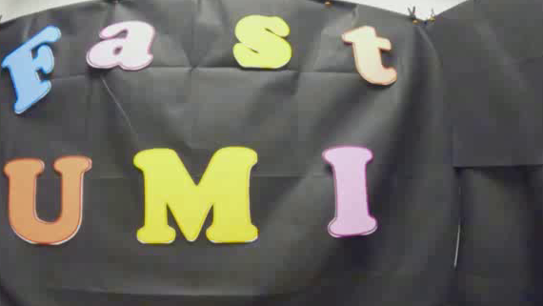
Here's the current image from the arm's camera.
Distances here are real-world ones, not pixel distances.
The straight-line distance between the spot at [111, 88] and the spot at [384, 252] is 101 centimeters.
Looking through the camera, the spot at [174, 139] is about 83 centimeters away.
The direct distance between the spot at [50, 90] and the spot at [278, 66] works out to 75 centimeters.
